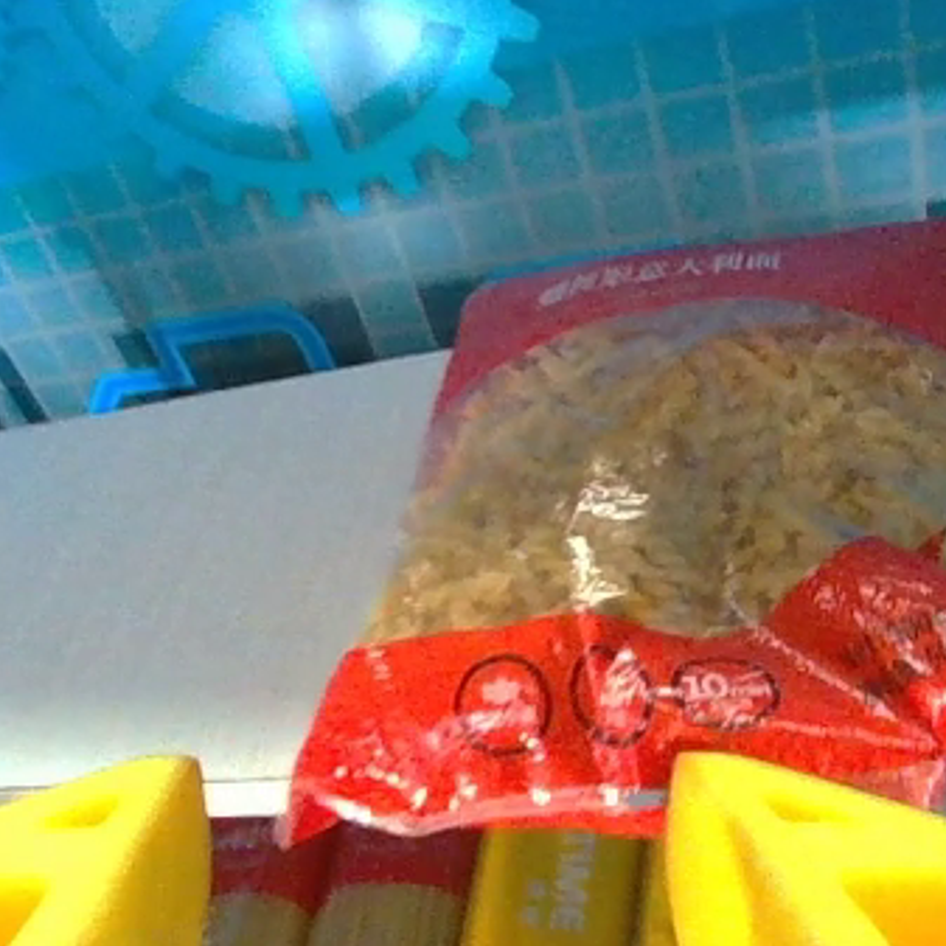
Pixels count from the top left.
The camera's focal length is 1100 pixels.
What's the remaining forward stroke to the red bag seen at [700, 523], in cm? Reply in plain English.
For the fingertips to be even with the red bag seen at [700, 523], the arm must advance 15.7 cm.
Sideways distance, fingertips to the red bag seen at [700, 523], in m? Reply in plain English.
The side offset from the fingertips to the red bag seen at [700, 523] works out to 0.065 m right.
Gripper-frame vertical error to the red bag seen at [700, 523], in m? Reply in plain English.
In the gripper frame, the vertical correction needed to align with the red bag seen at [700, 523] is 0.071 m down.
